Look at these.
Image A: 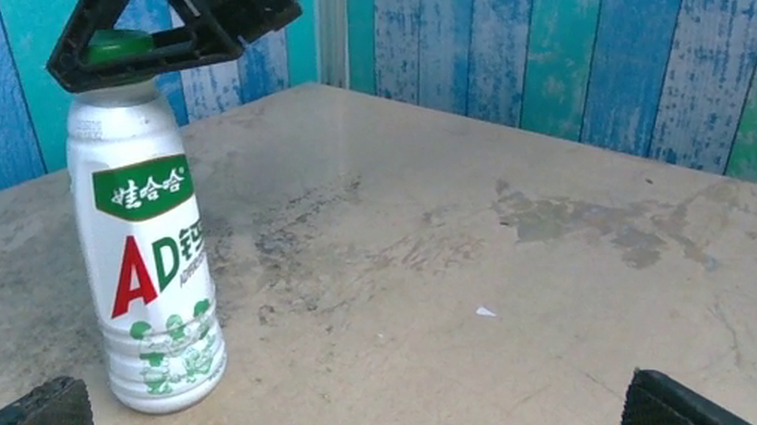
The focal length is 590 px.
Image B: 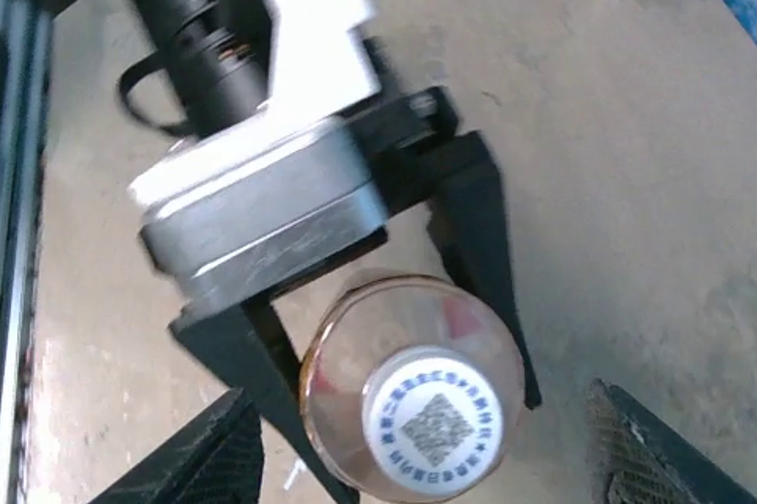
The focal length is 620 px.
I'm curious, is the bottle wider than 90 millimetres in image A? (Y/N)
N
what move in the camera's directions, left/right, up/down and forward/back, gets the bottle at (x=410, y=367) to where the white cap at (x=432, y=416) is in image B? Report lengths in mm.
5 millimetres to the right, 10 millimetres down, 0 millimetres forward
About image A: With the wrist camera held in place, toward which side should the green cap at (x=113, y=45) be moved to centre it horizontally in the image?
Right
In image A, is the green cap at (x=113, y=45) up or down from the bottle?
Up
